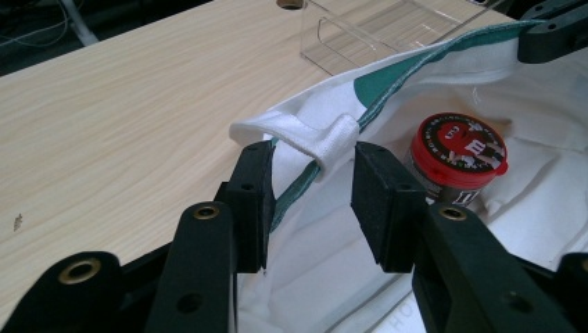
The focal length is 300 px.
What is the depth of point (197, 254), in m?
0.060
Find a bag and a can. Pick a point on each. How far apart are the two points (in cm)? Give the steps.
Bag: at (323, 290), depth ≈ 23.1 cm
Can: at (456, 156), depth ≈ 21.6 cm
Gap across the image ≈ 14.0 cm
Depth gap = 23.1 - 21.6 = 1.5 cm
Total distance = √(gap across the image² + depth gap²) = √(14.0² + 1.5²) = 14.1 cm
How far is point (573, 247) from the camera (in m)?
0.244
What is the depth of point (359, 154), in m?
0.102
